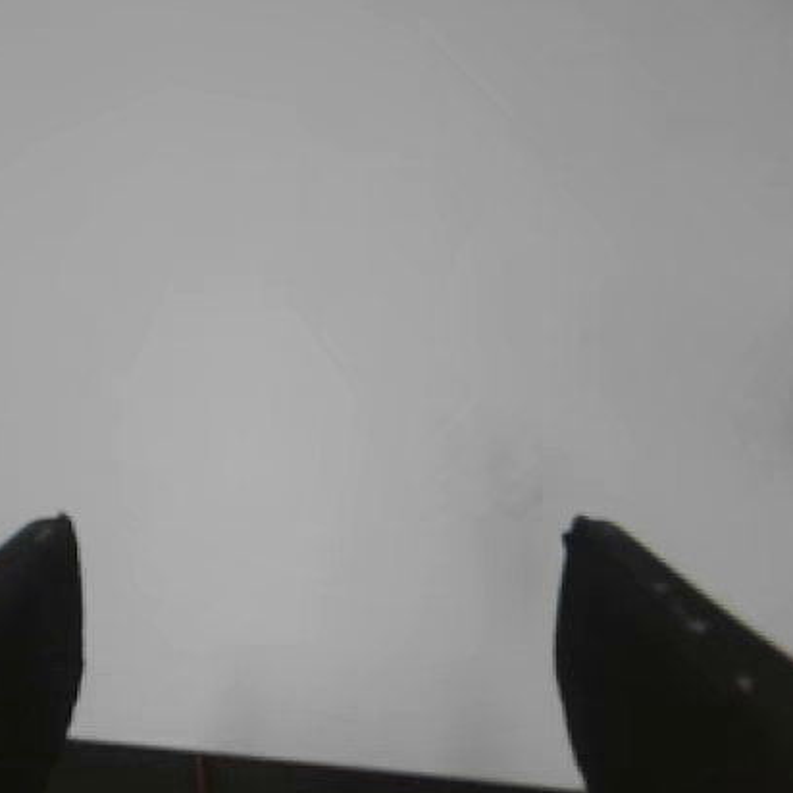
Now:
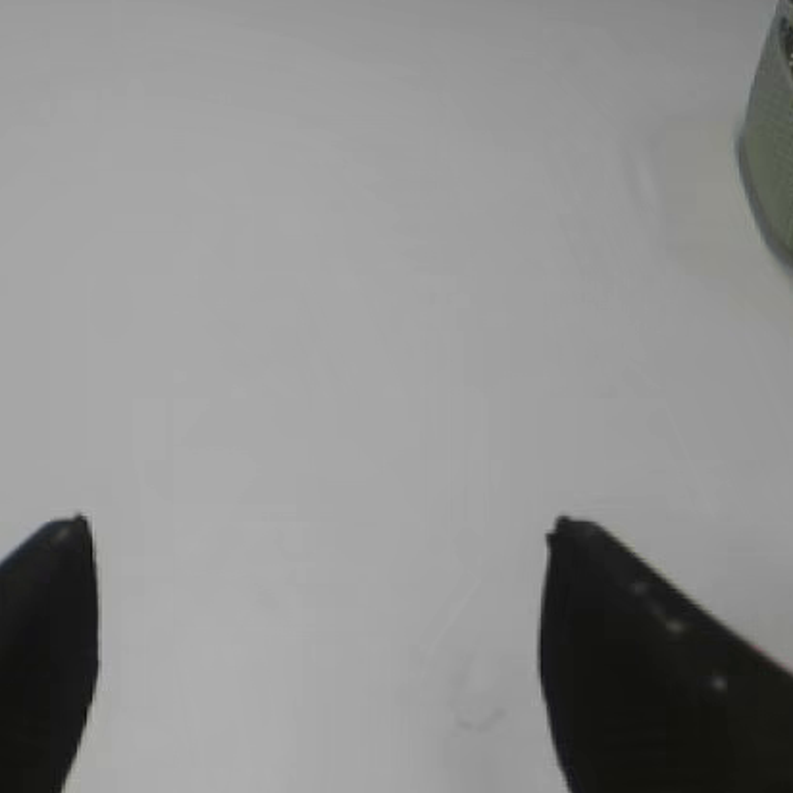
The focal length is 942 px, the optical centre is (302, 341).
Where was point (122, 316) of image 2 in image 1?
[138, 69]
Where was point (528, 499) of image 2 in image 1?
[589, 273]
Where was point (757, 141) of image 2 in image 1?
out of view
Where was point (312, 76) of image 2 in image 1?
out of view
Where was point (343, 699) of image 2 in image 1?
[384, 486]
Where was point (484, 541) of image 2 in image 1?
[538, 321]
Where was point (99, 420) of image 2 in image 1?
[120, 193]
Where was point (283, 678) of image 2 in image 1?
[323, 465]
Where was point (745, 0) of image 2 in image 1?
out of view
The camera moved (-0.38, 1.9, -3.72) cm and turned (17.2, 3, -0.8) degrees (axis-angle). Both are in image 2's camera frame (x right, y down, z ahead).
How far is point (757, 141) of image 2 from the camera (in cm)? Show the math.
Match in image 1: out of view, so can't triangulate
Depth by eye ≈ 51.0 cm
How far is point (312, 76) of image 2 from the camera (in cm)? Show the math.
Match in image 1: out of view, so can't triangulate
Depth by eye ≈ 58.8 cm
